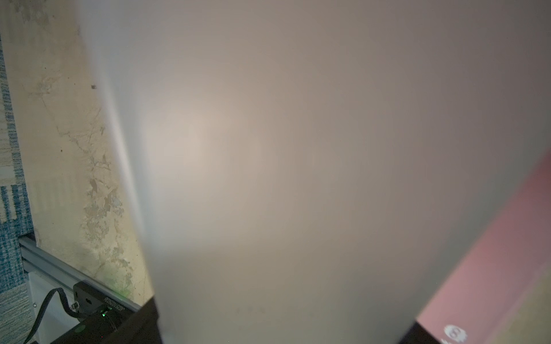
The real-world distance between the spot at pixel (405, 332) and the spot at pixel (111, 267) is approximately 38.5 centimetres.
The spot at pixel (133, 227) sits 26.1 centimetres from the camera.
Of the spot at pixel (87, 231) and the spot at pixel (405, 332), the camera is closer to the spot at pixel (405, 332).
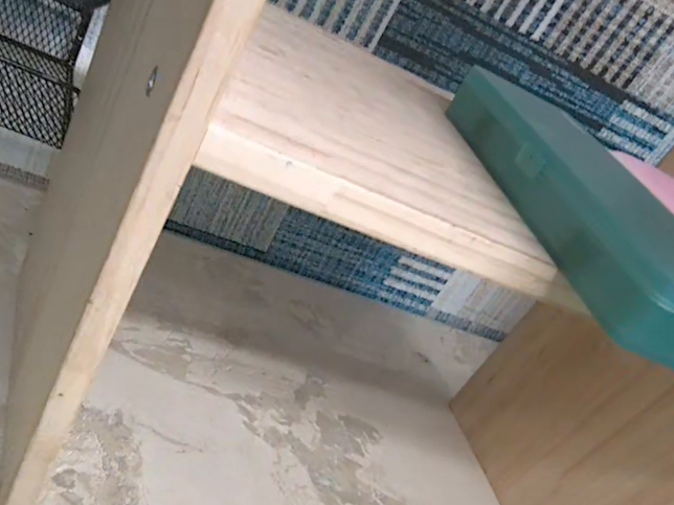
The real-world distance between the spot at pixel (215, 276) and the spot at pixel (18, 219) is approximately 17.0 centimetres.
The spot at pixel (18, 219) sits 51.1 centimetres from the camera.
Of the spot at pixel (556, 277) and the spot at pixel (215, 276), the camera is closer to the spot at pixel (556, 277).
